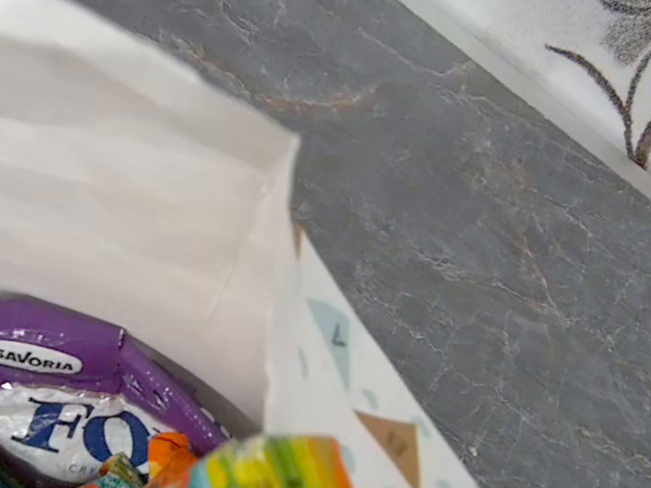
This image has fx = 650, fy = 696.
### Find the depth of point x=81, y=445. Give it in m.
approximately 0.174 m

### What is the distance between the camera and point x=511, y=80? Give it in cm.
approximately 45.8 cm

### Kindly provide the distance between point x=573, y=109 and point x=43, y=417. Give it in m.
approximately 0.401 m

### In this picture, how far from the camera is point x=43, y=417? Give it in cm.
approximately 16.9 cm

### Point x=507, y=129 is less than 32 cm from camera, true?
no

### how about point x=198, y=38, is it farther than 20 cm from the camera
yes

